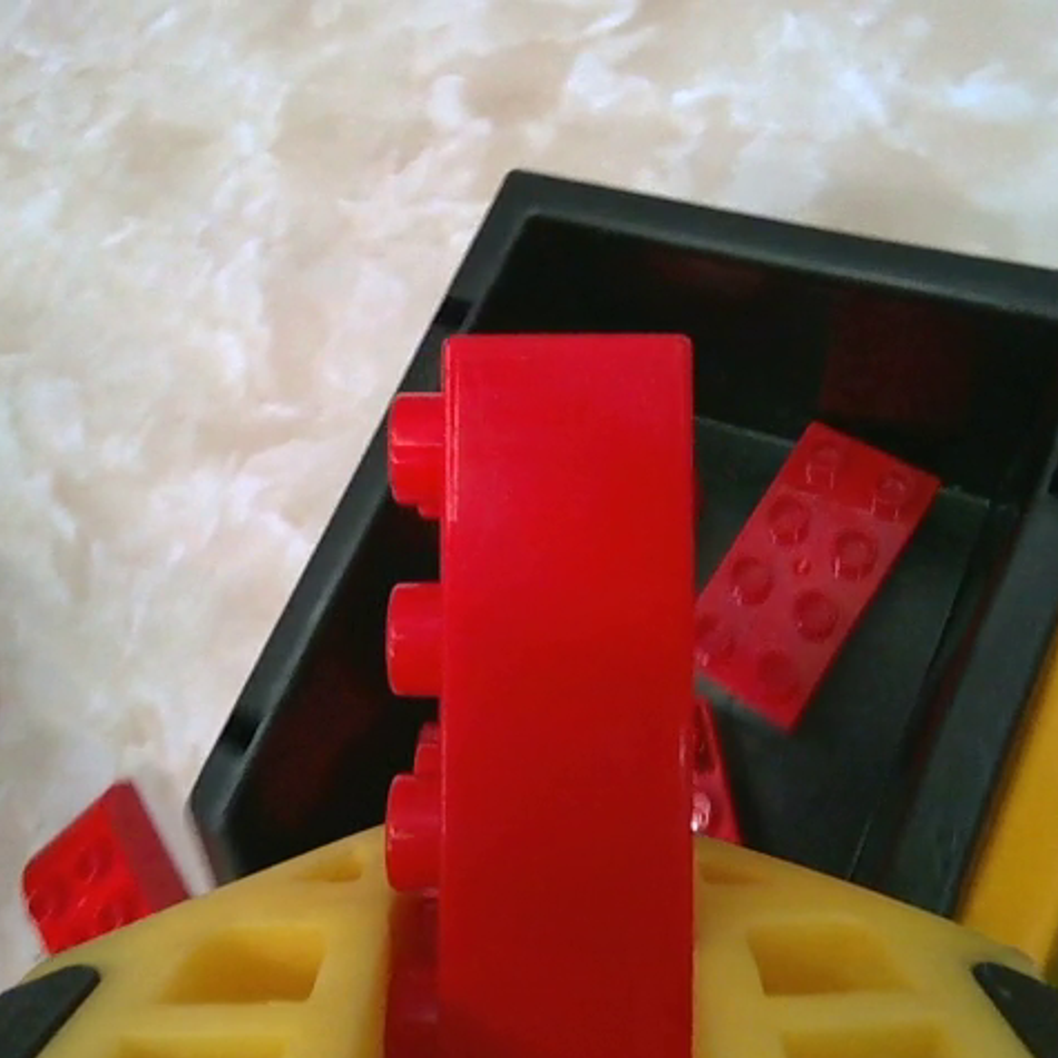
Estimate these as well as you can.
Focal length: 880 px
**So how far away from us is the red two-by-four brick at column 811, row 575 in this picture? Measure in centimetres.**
19.1 centimetres or so.

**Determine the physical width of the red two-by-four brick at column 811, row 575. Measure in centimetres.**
Roughly 3.1 centimetres.

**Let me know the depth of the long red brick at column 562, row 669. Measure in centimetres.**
The depth is 6.3 centimetres.

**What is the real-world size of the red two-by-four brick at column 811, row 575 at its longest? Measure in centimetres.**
It's about 6.4 centimetres long.

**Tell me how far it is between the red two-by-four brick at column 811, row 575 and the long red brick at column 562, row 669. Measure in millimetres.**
I'd say 142 millimetres.

